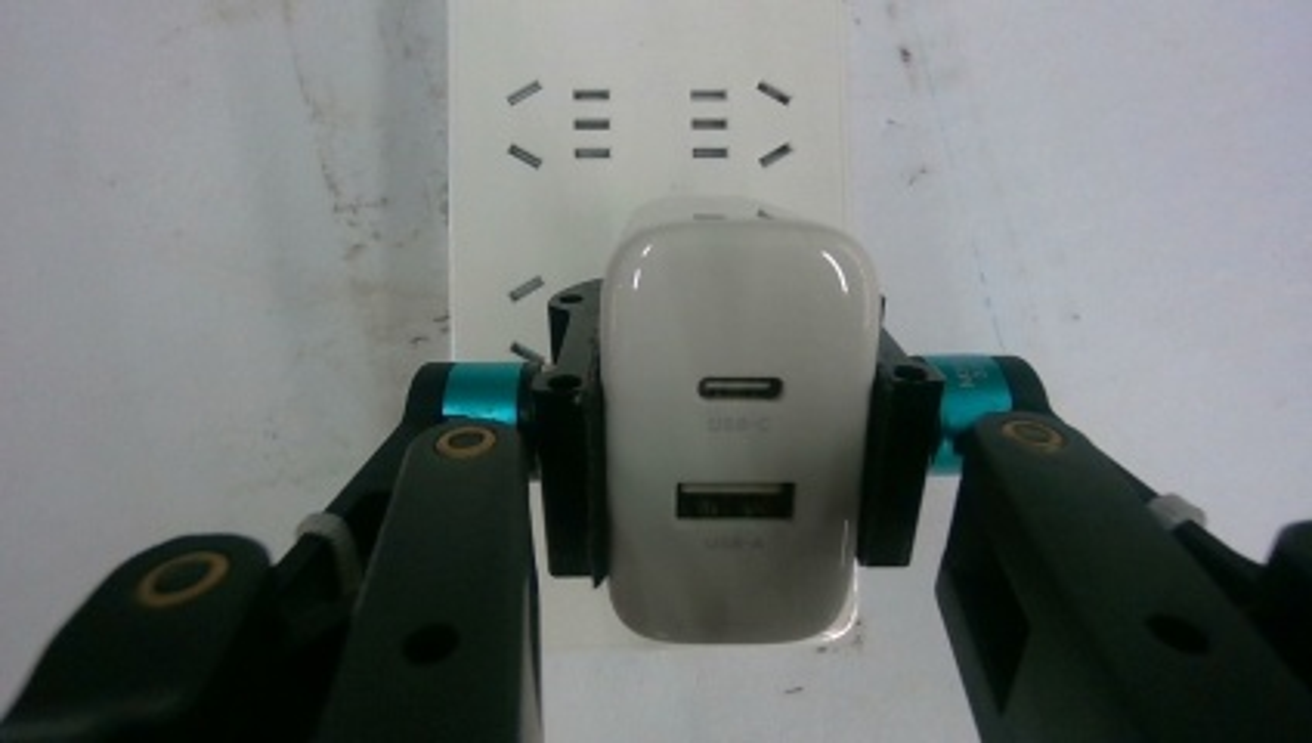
- Judging by the image, how wide do you think the charger is?
A) 35 millimeters
B) 69 millimeters
- A
- What depth would a depth sensor at the camera report for the charger?
A) 26 millimeters
B) 14 millimeters
C) 49 millimeters
D) 92 millimeters
- D
- Along whichever side is longest, how long is the charger?
A) 61 millimeters
B) 31 millimeters
C) 118 millimeters
- A
